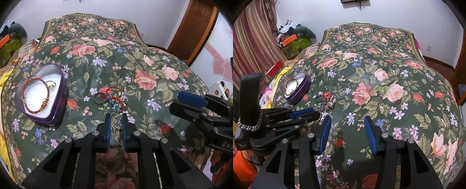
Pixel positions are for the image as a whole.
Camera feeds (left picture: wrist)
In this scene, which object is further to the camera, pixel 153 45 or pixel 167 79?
pixel 153 45

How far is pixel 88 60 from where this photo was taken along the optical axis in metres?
0.16

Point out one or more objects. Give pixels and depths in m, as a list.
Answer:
- heart-shaped tin (58, 116): 0.100 m
- bed (145, 61): 0.211 m

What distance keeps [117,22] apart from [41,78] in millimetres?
724

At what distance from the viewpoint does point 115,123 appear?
0.423ft

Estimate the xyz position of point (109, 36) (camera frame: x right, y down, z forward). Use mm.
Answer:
(-34, -265, 350)

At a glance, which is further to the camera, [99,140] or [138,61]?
[138,61]

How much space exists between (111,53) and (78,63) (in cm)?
7.7

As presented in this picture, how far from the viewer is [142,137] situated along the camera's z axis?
0.07 metres

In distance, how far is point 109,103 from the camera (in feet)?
0.48

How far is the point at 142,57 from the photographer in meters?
0.21

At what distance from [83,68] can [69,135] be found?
124 millimetres

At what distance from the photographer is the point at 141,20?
1.18m

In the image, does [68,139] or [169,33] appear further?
[169,33]

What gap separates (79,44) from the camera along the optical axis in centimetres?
18.9

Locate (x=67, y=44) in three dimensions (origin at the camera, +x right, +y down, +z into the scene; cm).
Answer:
(-12.9, -12.8, 18.0)

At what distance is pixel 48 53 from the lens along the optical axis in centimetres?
16.3
